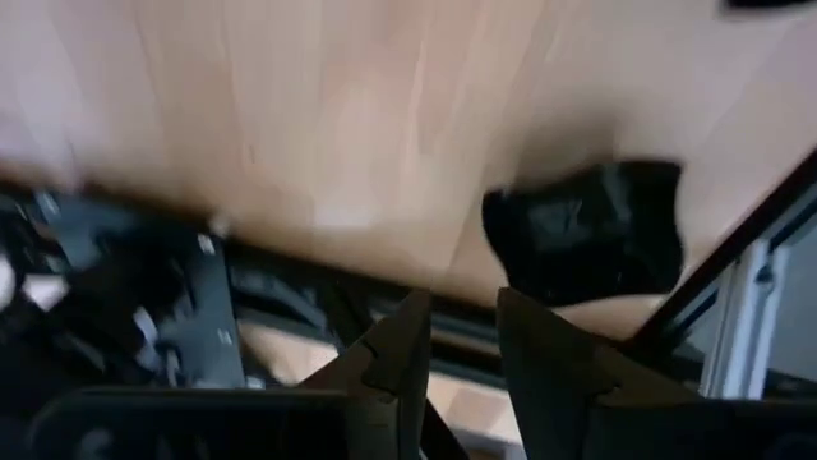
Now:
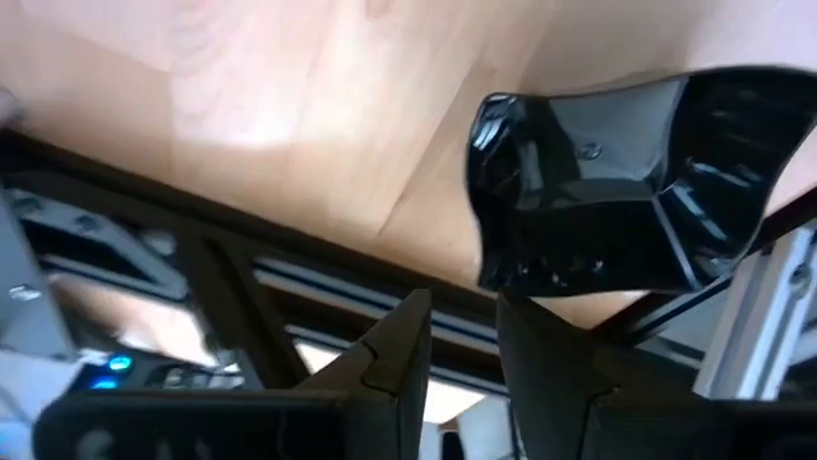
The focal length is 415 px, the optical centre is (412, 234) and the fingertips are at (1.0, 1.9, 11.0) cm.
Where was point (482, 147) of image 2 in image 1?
[492, 217]
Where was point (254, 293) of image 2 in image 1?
[368, 324]
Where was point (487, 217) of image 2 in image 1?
[507, 258]
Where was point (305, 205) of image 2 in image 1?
[395, 261]
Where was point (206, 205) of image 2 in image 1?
[334, 267]
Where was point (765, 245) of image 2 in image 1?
[737, 256]
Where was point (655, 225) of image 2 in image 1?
[627, 255]
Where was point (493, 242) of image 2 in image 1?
[515, 274]
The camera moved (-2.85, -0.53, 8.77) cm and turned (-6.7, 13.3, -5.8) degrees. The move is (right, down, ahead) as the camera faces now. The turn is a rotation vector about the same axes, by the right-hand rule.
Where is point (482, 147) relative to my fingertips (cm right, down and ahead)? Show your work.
Same point in image 1: (492, 217)
Lens distortion: small
With the camera's turn undone = (492, 217) rotated by (6.7, -13.3, 5.8) degrees = (399, 172)
Disparity in x = 399 - 482 = -83 px
Pixels from centre = 399 - 412 = -13 px
Depth = (focal length * move right - pixels from centre * move ahead) / disparity = (415 * (-2.85) - (-13) * 8.77) / (-83) = (-1182.75 - (-114.01)) / (-83) = -1068.74 / (-83) = 12.9 cm
Right of the camera = (x - centre x) * depth / focal length = (482 - 412) * 12.9 / 415 = 2.2 cm
Down from the camera = (y - centre y) * depth / focal length = (147 - 234) * 12.9 / 415 = -2.7 cm
Offset = (right, down, depth) - fingertips = (2.2, -2.7, 12.9) - (1.0, 1.9, 11.0) = (1.2, -4.6, 1.9) cm
Would closing now pinch that exact spot? no
